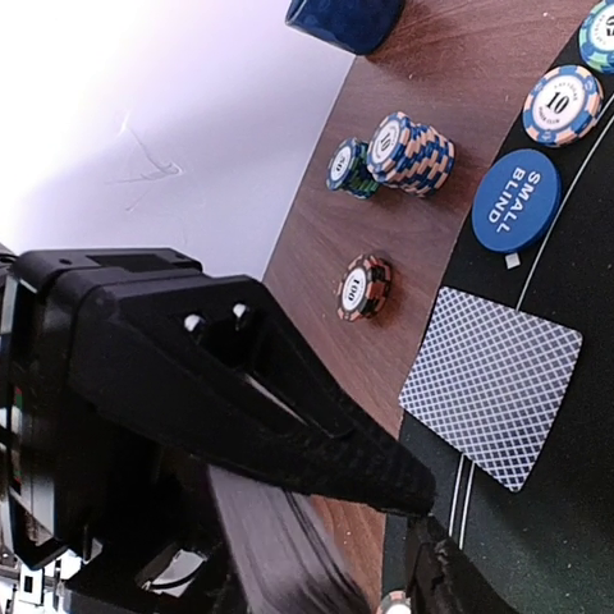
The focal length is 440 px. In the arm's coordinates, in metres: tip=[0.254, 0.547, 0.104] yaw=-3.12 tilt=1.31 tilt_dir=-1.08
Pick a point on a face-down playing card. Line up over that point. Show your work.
Face-down playing card: at (490, 376)
Where the gripper would land: (540, 526)
Gap right in the image: about -0.009 m
Gap up in the image: about 0.063 m
Image right, in the arm's axes = (cos(yaw), sin(yaw)) = (cos(-3.12), sin(-3.12)) = (-1.000, -0.022)
Image up, in the arm's axes = (-sin(yaw), cos(yaw)) = (0.022, -1.000)
Move = gap right * image right + gap up * image up = -0.009 * (-1.000, -0.022) + 0.063 * (0.022, -1.000) = (0.010, -0.063) m
Target = tip + move = (0.254, 0.547) + (0.010, -0.063) = (0.264, 0.484) m
Length of the move = sqrt(0.010^2 + (-0.063)^2) = 0.064 m
Lined up before moving (within 0.02 m)? 0.064 >= 0.02, so no
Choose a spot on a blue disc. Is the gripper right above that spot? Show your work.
Blue disc: at (518, 197)
Where the gripper would land: (540, 526)
Gap right in the image: about 0.036 m, ignoring height (the point only appears left of the landing spot because of the viewpoint)
Gap up in the image: about 0.125 m
Image right, in the arm's axes = (cos(yaw), sin(yaw)) = (cos(-3.12), sin(-3.12)) = (-1.000, -0.022)
Image up, in the arm's axes = (-sin(yaw), cos(yaw)) = (0.022, -1.000)
Move = gap right * image right + gap up * image up = 0.036 * (-1.000, -0.022) + 0.125 * (0.022, -1.000) = (-0.033, -0.126) m
Target = tip + move = (0.254, 0.547) + (-0.033, -0.126) = (0.221, 0.421) m
Length of the move = sqrt((-0.033)^2 + (-0.126)^2) = 0.130 m
Lined up (within 0.02 m)? 0.130 >= 0.02, so no
